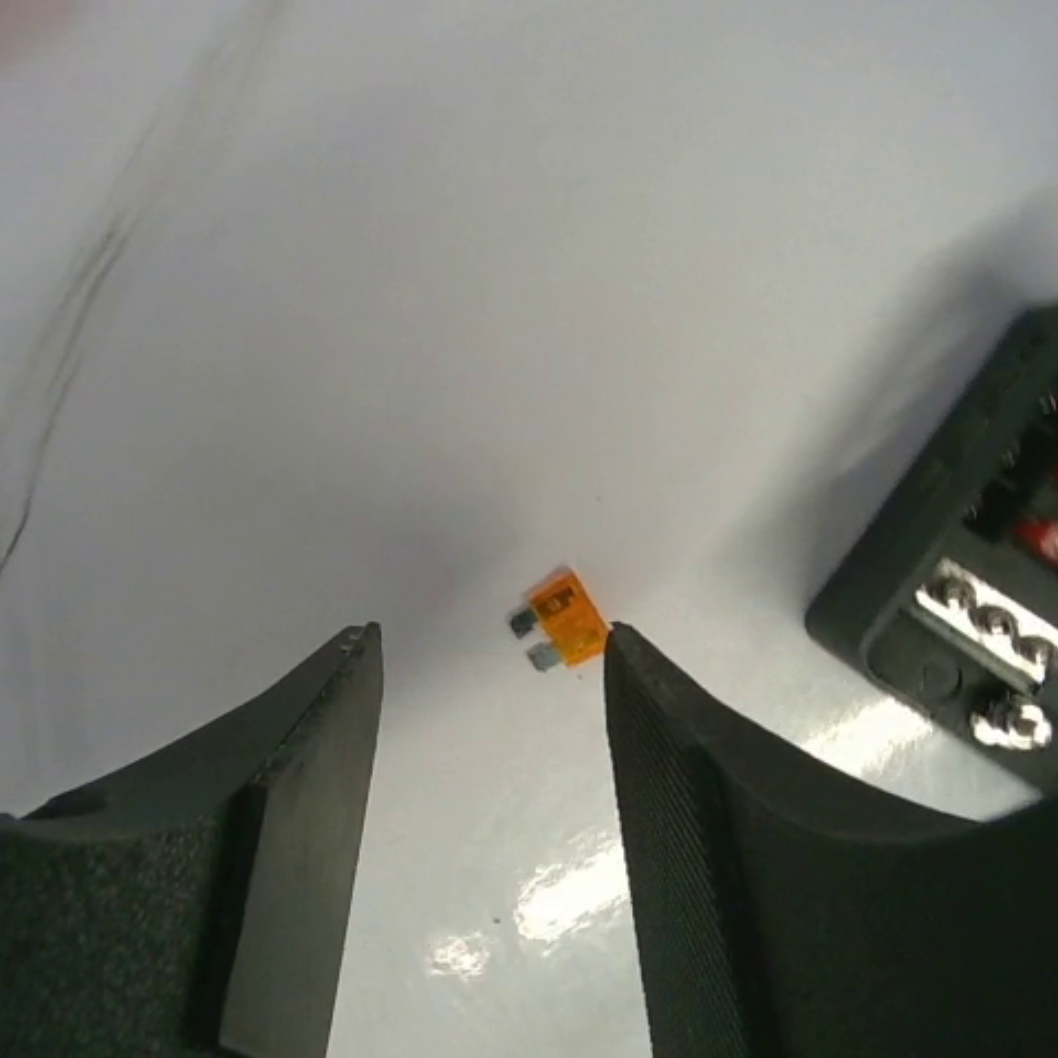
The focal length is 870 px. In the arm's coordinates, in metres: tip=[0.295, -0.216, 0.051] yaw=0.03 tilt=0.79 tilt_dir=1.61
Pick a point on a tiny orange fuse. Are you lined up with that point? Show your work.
Tiny orange fuse: pixel (558, 607)
Spot straight below the gripper: (466, 595)
Offset right in the image ≈ 0.021 m
Offset up in the image ≈ -0.003 m
Image right, in the arm's axes = (cos(yaw), sin(yaw)) = (cos(0.03), sin(0.03)) = (1.000, 0.030)
Image up, in the arm's axes = (-sin(yaw), cos(yaw)) = (-0.030, 1.000)
Move = offset right · image right + offset up · image up = 0.021 · (1.000, 0.030) + (-0.003) · (-0.030, 1.000) = (0.021, -0.002) m
Target = tip + move = (0.295, -0.216) + (0.021, -0.002) = (0.316, -0.218) m
Length of the move = √(0.021² + (-0.002)²) = 0.021 m
Lined up (within 0.02 m)? 0.021 ≥ 0.02, so no
